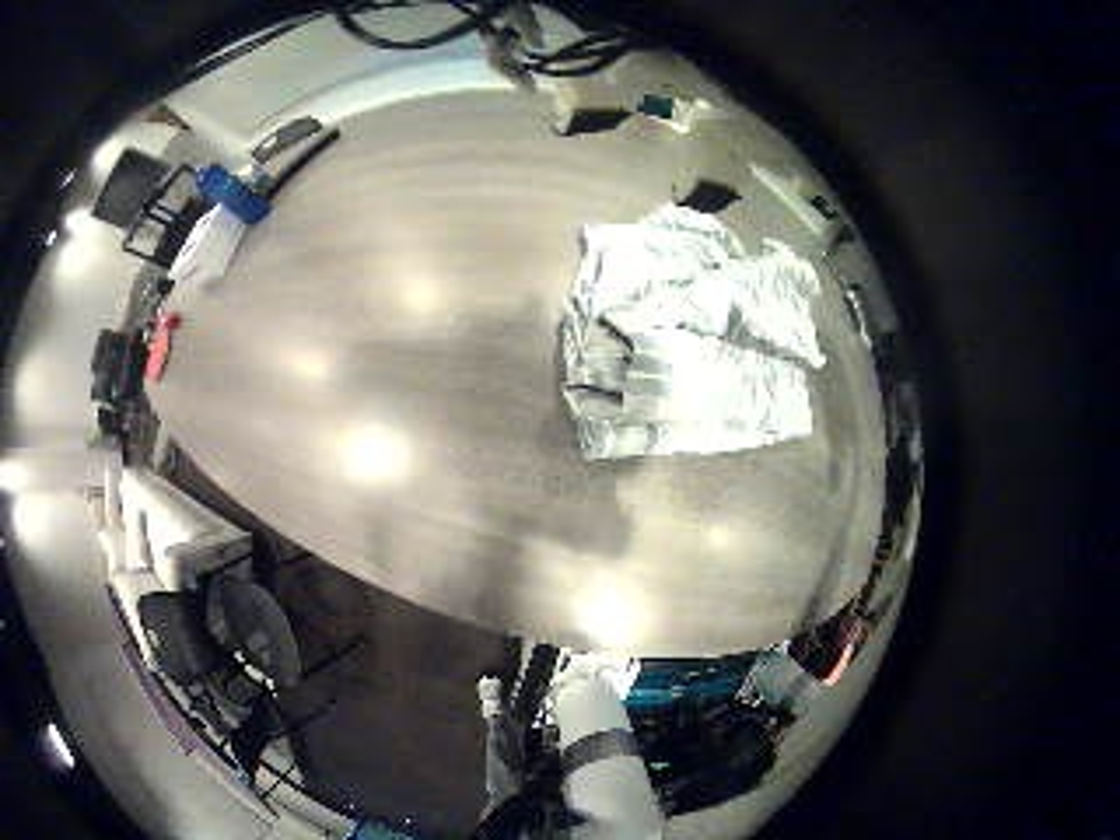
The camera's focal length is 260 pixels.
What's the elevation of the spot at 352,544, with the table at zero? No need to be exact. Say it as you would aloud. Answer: Zero centimetres.
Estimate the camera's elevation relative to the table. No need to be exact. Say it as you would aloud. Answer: Twenty-five centimetres.
